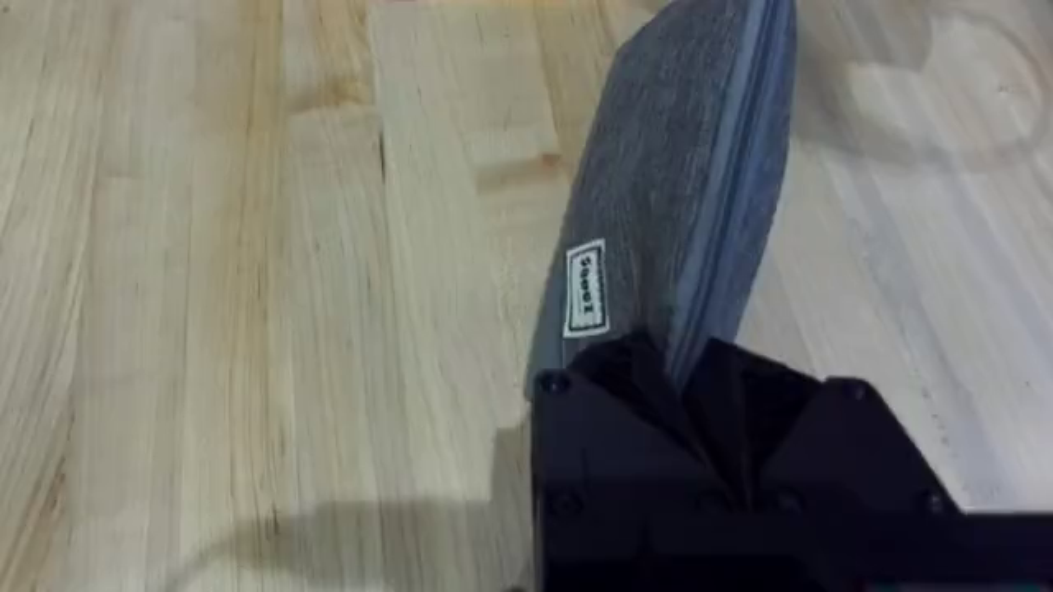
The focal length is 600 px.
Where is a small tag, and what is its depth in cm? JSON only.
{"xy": [586, 272], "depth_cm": 22.2}
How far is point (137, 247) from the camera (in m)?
0.277
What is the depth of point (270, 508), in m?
0.237
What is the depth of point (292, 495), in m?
0.239
